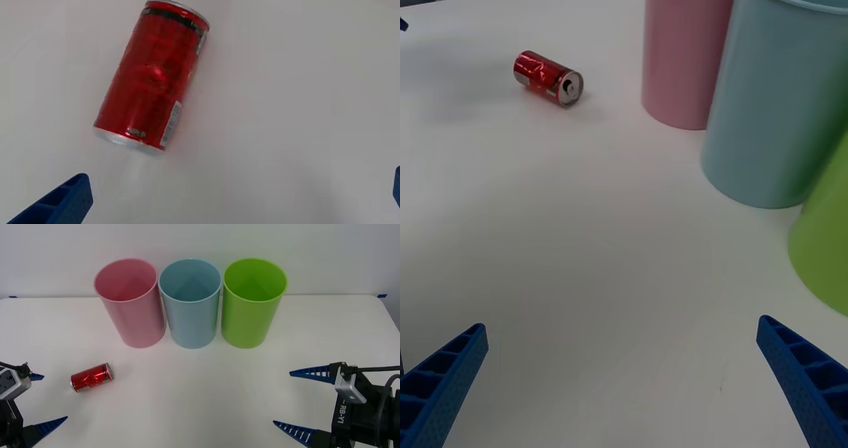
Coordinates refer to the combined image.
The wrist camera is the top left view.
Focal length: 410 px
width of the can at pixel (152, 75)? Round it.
It's about 5 cm across.
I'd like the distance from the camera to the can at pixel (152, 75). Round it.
28 cm or so.
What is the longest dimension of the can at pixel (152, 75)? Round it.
Best guess, 10 cm.
